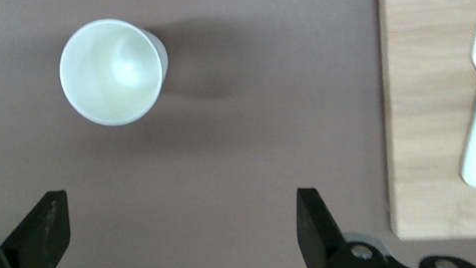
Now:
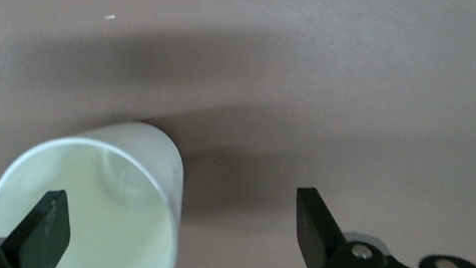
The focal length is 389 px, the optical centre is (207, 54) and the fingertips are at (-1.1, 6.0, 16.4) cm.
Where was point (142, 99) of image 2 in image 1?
[140, 15]
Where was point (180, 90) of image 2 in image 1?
[164, 8]
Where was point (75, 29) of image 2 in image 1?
out of view
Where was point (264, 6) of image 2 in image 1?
out of view
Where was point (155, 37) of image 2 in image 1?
out of view
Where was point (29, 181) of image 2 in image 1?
[76, 60]
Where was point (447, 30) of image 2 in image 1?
out of view
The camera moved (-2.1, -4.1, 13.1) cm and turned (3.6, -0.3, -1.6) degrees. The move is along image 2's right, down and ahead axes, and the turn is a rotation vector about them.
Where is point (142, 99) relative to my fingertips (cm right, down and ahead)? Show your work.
In image 1: (140, 15)
Lens distortion: small
With the camera's turn undone = (140, 15) rotated by (-3.6, 0.3, 1.6) degrees = (143, 38)
Parallax in y = 38 - 99 = -61 px
Pixels from centre = 38 - 54 = -16 px
Depth = (focal length * move down - pixels from centre * move ahead) / parallax = (389 * (-4.1) - (-16) * 13.1) / (-61) = (-1594.9 - (-209.6)) / (-61) = -1385.3 / (-61) = 22.7 cm
Right of the camera = (x - centre x) * depth / focal length = (142 - 207) * 22.7 / 389 = -3.8 cm
Down from the camera = (y - centre y) * depth / focal length = (99 - 54) * 22.7 / 389 = 2.6 cm
Offset = (right, down, depth) - fingertips = (-3.8, 2.6, 22.7) - (-1.1, 6.0, 16.4) = (-2.7, -3.4, 6.3) cm
If I closed now, would that point be between the fingertips? no
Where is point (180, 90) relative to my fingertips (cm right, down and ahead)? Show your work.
In image 1: (164, 8)
Lens distortion: small
With the camera's turn undone = (164, 8) rotated by (-3.6, 0.3, 1.6) degrees = (167, 32)
Parallax in y = 32 - 90 = -58 px
Pixels from centre = 32 - 54 = -22 px
Depth = (focal length * move down - pixels from centre * move ahead) / parallax = (389 * (-4.1) - (-22) * 13.1) / (-58) = (-1594.9 - (-288.2)) / (-58) = -1306.7 / (-58) = 22.5 cm
Right of the camera = (x - centre x) * depth / focal length = (180 - 207) * 22.5 / 389 = -1.6 cm
Down from the camera = (y - centre y) * depth / focal length = (90 - 54) * 22.5 / 389 = 2.1 cm
Offset = (right, down, depth) - fingertips = (-1.6, 2.1, 22.5) - (-1.1, 6.0, 16.4) = (-0.5, -3.9, 6.1) cm
If I closed now, would that point be between the fingertips? no
